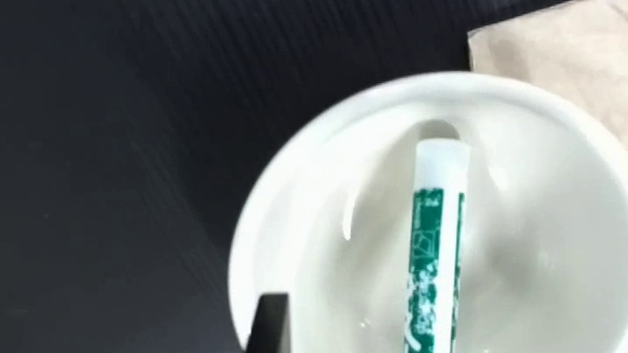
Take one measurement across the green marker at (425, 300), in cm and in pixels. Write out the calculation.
True size ≈ 1.6 cm
Endpoints: (407, 299), (457, 303)
Size in pixels = √((457 − 407)² + (303 − 299)²) = 50 px
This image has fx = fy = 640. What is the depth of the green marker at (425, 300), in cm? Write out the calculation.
Depth = focal length × true size ÷ size in pixels = 640 × 1.6 ÷ 50 = 20.5 cm
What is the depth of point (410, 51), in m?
0.222
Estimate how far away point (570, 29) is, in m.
0.218
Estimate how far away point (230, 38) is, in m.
0.218
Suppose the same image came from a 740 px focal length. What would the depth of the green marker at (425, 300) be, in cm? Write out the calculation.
Depth = focal length × true size ÷ size in pixels = 740 × 1.6 ÷ 50 = 23.7 cm
